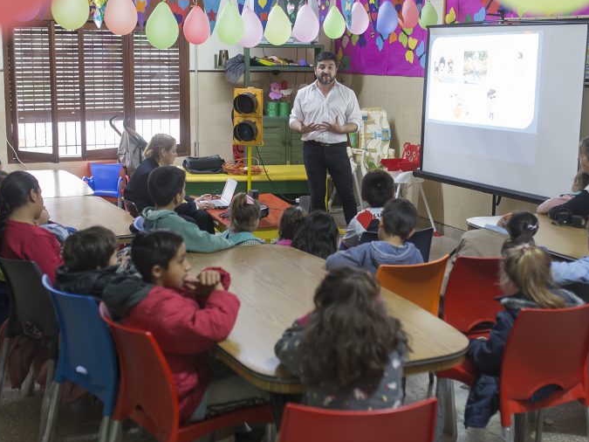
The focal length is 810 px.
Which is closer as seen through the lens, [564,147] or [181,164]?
[564,147]

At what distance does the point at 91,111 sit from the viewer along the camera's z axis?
8162 millimetres

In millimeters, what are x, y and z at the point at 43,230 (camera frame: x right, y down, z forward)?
(-985, 36, 3183)

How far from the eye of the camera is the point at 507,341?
2.54 meters

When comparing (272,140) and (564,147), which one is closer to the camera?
(564,147)

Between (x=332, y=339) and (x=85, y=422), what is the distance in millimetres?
1776

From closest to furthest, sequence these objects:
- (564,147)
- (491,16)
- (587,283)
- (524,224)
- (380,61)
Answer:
(587,283) → (524,224) → (564,147) → (491,16) → (380,61)

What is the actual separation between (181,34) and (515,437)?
614 centimetres

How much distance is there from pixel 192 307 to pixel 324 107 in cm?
422

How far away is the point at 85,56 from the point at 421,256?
573 cm

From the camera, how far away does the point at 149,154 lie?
15.9 feet

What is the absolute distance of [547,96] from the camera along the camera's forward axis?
17.6ft

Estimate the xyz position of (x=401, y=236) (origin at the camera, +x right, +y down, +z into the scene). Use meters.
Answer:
(0.42, 0.06, 3.20)

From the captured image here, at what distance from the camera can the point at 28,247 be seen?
312cm

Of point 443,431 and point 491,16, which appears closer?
point 443,431

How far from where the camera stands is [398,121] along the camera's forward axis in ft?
25.7

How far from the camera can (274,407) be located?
95.0 inches

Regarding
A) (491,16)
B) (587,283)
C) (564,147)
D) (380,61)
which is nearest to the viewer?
(587,283)

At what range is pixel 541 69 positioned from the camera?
17.6ft

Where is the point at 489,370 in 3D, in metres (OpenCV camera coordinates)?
(0.65, 0.50, 2.71)

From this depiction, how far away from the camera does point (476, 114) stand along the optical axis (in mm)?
5968

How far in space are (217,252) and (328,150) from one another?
302 centimetres

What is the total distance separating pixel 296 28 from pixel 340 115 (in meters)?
0.77
